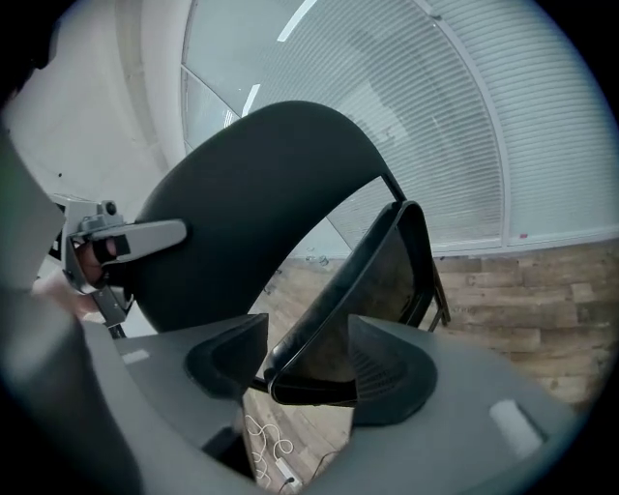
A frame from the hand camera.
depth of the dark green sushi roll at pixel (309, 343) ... Not found
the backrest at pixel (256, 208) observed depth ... 173 millimeters
